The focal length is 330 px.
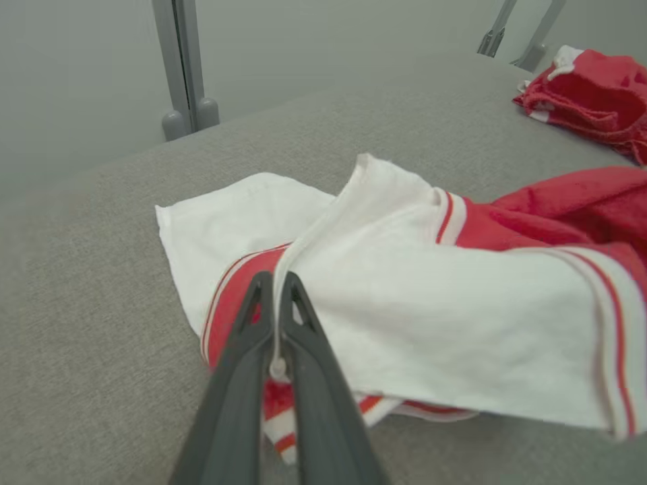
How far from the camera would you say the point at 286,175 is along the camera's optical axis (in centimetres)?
27.3

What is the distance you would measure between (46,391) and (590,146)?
51.1 cm

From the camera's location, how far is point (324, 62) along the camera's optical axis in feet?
2.43

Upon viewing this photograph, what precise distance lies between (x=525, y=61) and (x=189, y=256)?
1323mm

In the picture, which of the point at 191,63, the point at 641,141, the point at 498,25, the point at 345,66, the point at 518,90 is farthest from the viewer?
the point at 498,25

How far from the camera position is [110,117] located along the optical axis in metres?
0.49

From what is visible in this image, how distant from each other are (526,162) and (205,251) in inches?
11.96

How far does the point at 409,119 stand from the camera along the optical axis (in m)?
0.36

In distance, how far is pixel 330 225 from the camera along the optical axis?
136 millimetres

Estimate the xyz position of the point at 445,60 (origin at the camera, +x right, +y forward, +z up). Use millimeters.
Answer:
(184, 528, 277)

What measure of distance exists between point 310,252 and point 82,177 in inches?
9.71

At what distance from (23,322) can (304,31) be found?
2.231ft

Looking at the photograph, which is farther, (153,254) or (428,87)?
(428,87)

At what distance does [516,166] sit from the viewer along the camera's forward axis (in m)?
0.32

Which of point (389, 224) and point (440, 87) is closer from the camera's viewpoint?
point (389, 224)

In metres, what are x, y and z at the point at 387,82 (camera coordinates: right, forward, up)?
(0.079, 0.433, 0.202)

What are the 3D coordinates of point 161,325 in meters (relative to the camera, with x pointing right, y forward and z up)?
(-0.090, 0.173, -0.046)

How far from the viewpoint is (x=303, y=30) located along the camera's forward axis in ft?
2.13

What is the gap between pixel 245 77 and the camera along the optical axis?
626 millimetres

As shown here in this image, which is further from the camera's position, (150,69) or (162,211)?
(150,69)

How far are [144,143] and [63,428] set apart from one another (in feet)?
1.74

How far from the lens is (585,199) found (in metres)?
0.21

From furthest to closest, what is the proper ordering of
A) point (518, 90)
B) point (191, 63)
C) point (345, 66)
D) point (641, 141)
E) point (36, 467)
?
1. point (345, 66)
2. point (191, 63)
3. point (518, 90)
4. point (641, 141)
5. point (36, 467)
